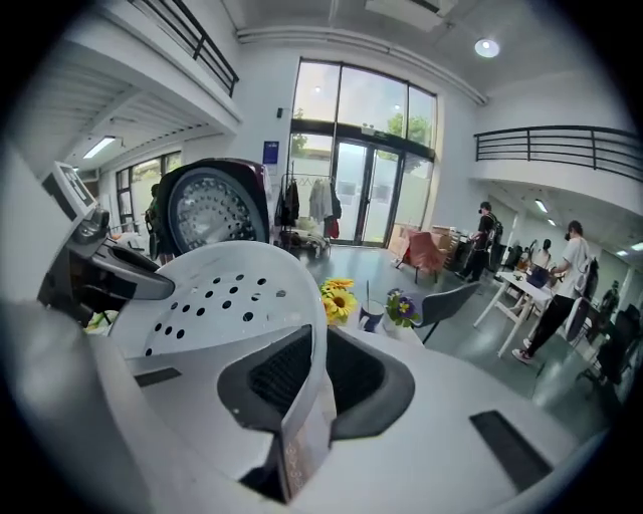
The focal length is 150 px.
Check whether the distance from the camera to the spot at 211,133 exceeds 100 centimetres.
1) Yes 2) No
1
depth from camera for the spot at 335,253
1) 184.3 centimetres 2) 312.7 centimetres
2
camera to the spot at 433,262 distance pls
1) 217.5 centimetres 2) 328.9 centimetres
1
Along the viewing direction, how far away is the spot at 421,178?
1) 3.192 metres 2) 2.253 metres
1
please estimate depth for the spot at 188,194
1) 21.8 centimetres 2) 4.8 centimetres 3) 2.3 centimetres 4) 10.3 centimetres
1
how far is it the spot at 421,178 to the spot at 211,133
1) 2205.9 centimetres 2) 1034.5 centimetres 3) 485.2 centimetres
3
